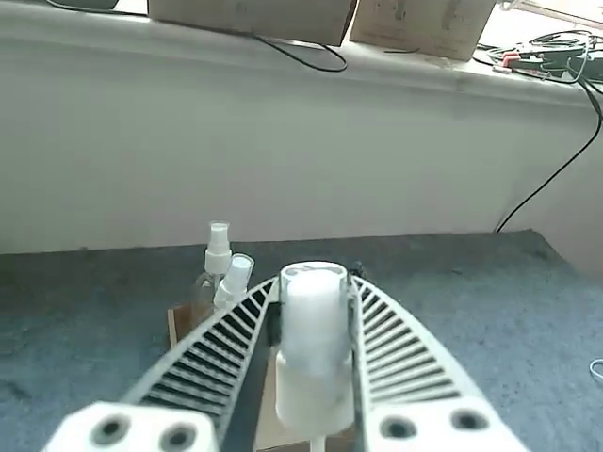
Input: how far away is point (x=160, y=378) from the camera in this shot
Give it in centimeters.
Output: 9.1 cm
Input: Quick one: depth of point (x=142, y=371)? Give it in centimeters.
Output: 39.1 cm
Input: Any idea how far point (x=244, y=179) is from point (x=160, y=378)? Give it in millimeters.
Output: 449 mm
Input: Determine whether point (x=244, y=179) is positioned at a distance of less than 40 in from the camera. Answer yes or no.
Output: yes
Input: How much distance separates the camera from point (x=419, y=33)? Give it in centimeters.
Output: 52.1 cm
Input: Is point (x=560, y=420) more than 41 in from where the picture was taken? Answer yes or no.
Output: no
